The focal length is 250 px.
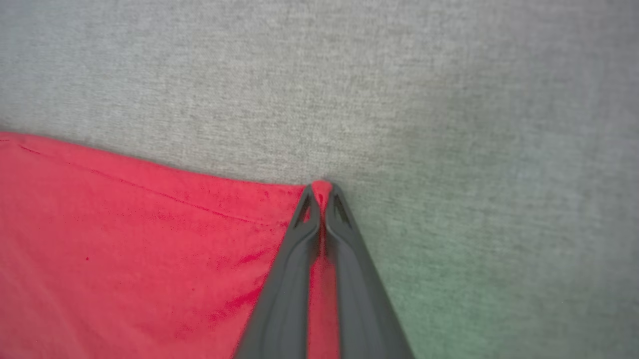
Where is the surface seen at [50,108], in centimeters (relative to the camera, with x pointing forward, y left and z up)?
(13.5, 15.7, 3.9)

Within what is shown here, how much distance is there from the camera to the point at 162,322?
4.34 inches

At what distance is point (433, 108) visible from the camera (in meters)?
0.092

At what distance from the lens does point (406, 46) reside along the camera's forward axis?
3.75 inches

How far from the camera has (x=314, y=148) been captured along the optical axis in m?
0.100

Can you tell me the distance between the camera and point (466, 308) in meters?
0.089

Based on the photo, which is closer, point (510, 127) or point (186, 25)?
point (510, 127)

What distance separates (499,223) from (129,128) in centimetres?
17.0

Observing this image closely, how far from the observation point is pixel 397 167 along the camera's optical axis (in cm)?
9.4

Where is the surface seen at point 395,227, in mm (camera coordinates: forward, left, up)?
(93, -30, -20)

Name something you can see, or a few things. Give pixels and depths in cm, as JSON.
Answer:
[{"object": "red soft jersey shirt", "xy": [125, 239], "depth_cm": 11.4}]

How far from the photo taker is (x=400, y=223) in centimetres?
9.3

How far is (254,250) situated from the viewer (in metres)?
0.101

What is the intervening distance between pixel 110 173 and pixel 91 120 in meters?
0.036

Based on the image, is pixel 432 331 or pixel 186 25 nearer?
pixel 432 331

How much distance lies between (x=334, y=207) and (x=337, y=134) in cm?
3.1

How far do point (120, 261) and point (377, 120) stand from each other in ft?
0.448
